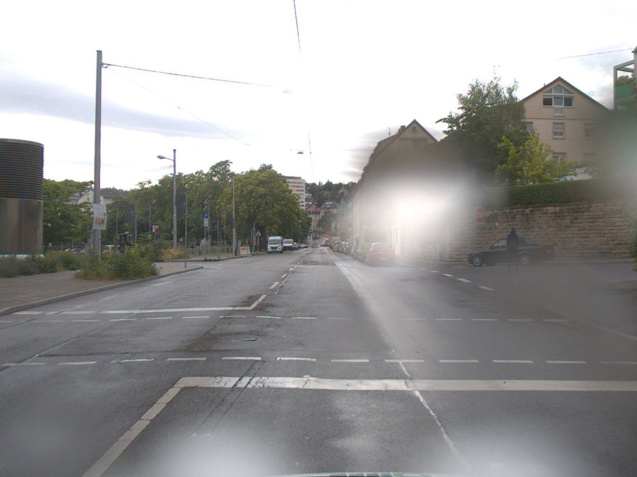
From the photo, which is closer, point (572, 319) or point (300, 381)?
point (300, 381)

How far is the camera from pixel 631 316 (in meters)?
12.1

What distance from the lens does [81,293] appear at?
712 inches

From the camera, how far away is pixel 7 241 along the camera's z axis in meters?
28.1

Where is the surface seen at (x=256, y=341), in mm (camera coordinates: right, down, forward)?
(-954, 1505, 9936)

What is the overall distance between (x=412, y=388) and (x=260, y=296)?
35.1ft

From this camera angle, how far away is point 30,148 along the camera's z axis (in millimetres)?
28841

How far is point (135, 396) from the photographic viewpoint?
6519mm

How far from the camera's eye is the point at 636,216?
14681 mm

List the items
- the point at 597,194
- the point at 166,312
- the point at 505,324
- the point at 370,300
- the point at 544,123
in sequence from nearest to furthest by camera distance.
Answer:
1. the point at 505,324
2. the point at 166,312
3. the point at 370,300
4. the point at 597,194
5. the point at 544,123

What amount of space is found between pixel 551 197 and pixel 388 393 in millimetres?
31426

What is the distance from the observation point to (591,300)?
15.1 metres

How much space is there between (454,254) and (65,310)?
1109 inches

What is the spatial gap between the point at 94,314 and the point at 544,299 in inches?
411

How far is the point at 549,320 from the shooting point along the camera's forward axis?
1227 centimetres

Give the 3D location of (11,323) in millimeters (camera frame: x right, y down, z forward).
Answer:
(-5897, 1564, 12667)

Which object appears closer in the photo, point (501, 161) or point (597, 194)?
point (597, 194)

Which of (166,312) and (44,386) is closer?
(44,386)

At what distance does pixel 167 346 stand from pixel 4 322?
529 cm

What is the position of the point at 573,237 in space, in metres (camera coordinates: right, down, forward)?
(13.76, -0.02, 34.04)

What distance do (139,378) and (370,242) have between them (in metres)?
38.8

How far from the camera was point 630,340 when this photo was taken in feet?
32.5

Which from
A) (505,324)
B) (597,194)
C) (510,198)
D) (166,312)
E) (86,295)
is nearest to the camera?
(505,324)
